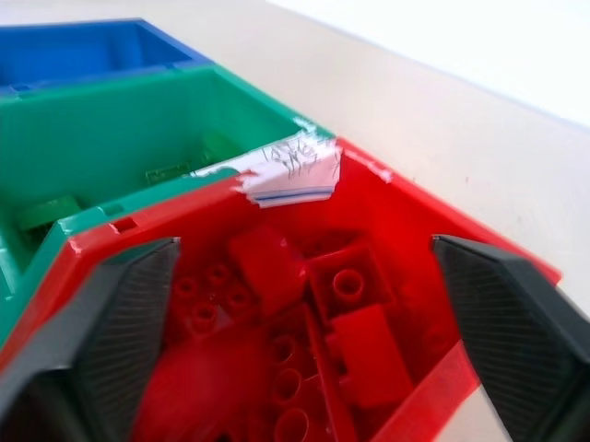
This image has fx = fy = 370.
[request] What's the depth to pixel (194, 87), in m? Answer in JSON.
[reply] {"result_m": 0.248}
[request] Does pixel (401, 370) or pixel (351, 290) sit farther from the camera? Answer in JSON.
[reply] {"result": "pixel (351, 290)"}
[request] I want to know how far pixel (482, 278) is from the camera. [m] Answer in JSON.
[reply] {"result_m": 0.077}
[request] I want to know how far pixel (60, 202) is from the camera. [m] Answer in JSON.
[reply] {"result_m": 0.221}
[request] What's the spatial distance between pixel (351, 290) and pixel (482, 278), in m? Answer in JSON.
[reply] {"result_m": 0.097}
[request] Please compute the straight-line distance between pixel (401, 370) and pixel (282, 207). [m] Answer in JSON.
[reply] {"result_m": 0.091}
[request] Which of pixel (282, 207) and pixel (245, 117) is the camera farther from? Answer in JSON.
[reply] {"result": "pixel (245, 117)"}
